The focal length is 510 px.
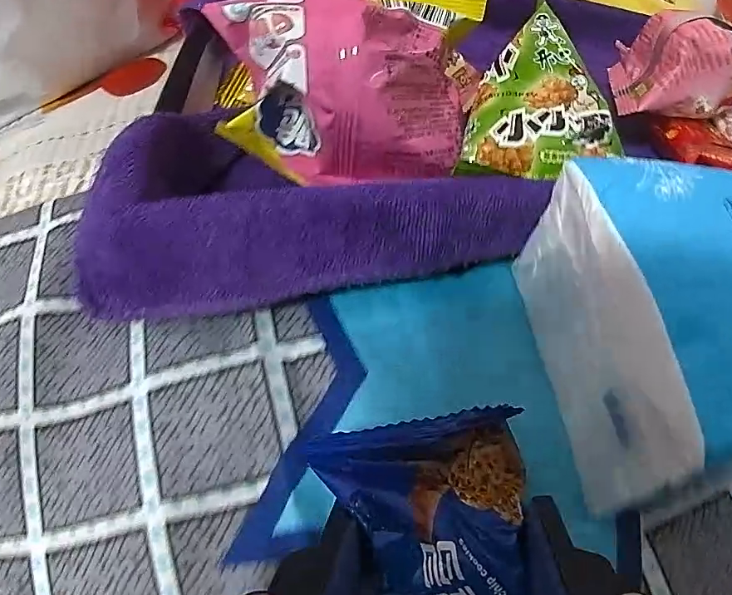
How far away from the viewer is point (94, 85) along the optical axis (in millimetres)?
268

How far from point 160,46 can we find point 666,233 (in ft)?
1.09

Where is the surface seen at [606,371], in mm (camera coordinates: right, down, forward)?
(59, 17, 116)

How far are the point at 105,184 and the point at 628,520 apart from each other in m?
0.19

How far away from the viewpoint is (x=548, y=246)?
0.475ft

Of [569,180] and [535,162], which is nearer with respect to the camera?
[569,180]

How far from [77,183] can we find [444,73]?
6.53 inches

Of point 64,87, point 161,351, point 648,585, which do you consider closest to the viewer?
point 648,585

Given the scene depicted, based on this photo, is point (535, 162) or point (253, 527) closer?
point (253, 527)

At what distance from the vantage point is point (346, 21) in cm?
14.7

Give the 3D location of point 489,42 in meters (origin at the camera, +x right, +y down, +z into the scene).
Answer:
(0.069, -0.160, 0.281)

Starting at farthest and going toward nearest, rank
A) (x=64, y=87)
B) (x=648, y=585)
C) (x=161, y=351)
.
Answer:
(x=64, y=87) > (x=161, y=351) > (x=648, y=585)

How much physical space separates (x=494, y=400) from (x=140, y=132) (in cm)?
14.6

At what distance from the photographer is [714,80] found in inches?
7.05

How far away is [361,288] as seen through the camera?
166mm

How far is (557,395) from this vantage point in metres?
0.14

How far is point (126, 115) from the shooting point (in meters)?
0.24

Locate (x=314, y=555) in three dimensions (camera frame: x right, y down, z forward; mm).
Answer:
(-11, 48, 88)

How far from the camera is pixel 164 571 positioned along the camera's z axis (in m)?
0.11

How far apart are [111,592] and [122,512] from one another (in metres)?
0.02

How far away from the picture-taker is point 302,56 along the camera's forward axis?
0.14 m

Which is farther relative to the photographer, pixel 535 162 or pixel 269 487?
pixel 535 162

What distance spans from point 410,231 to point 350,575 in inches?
3.70
